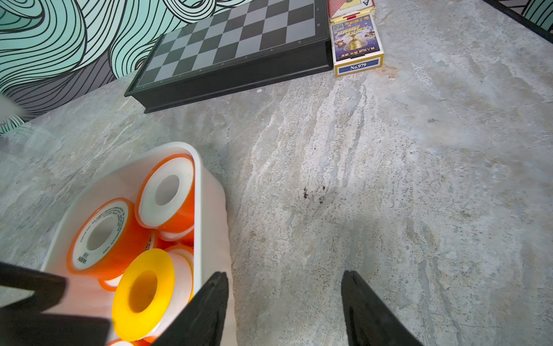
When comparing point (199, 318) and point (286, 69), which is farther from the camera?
point (286, 69)

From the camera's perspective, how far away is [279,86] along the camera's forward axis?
293 millimetres

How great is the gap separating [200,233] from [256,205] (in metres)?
0.08

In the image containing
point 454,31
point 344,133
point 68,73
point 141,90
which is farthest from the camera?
point 68,73

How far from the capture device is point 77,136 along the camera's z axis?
419mm

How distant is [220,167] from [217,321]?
0.606ft

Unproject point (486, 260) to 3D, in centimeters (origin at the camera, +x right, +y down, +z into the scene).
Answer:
(14.7, 6.0, 13.9)

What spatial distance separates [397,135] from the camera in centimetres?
20.2

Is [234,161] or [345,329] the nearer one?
[345,329]

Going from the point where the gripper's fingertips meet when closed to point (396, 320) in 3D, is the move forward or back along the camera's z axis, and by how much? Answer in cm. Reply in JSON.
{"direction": "back", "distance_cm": 2.8}

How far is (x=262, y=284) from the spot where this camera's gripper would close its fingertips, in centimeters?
9.1

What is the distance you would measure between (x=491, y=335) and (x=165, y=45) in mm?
566

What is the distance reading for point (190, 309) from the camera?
0.07 meters

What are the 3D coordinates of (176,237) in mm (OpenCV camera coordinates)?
(-100, 59, 185)

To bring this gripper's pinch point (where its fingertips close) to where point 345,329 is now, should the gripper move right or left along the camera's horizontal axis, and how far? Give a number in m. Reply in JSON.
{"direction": "right", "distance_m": 0.047}

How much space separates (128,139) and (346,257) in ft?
1.31

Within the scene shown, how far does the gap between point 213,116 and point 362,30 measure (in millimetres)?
243

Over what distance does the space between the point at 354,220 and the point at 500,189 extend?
4.53 inches

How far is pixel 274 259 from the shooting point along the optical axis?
18.1cm

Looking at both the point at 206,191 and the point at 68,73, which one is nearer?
the point at 206,191

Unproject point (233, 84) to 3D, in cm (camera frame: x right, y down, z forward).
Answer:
(-7.6, -13.0, 31.2)

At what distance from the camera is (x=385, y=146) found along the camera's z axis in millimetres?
200

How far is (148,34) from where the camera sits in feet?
1.46

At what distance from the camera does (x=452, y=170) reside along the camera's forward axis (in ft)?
0.56

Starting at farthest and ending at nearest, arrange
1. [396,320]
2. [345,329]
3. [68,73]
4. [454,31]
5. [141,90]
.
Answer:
[68,73] → [141,90] → [454,31] → [345,329] → [396,320]

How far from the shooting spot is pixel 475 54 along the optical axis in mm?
219

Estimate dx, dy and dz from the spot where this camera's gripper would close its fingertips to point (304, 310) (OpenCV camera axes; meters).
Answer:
(0.018, 0.054, 0.061)
